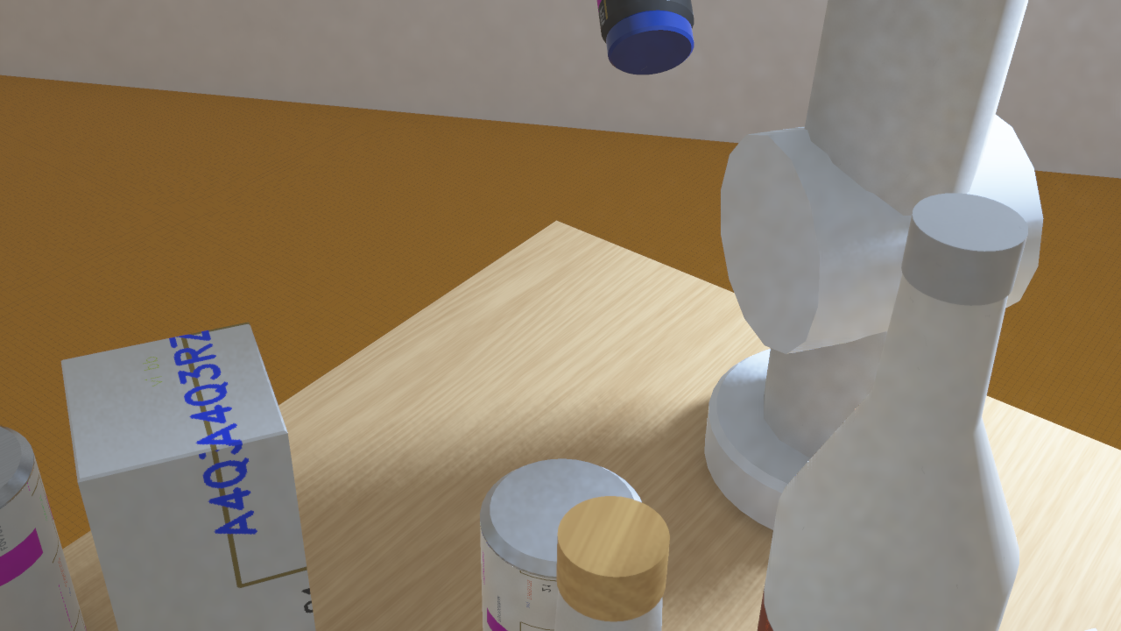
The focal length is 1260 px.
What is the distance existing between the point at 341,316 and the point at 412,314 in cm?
11.4

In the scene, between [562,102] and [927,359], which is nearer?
[927,359]

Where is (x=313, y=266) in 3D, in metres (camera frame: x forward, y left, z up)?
(2.185, 0.428, 0.084)

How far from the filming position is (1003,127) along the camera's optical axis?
592mm

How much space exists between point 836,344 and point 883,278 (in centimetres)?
5.7

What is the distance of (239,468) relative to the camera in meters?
0.42

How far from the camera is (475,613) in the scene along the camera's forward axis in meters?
0.61

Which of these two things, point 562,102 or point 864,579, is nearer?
point 864,579

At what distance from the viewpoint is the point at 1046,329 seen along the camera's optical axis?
2071 mm

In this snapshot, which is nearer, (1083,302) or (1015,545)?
(1015,545)

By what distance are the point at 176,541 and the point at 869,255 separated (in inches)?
12.42

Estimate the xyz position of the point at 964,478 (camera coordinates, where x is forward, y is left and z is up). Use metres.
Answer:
(0.364, -0.117, -0.047)

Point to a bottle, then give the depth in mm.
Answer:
(912, 454), 362 mm

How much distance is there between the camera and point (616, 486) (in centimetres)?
51.0

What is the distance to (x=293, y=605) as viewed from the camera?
1.521 ft

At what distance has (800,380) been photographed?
639mm

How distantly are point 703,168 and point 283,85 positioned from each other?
91.7 centimetres

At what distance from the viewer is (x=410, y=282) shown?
7.054ft
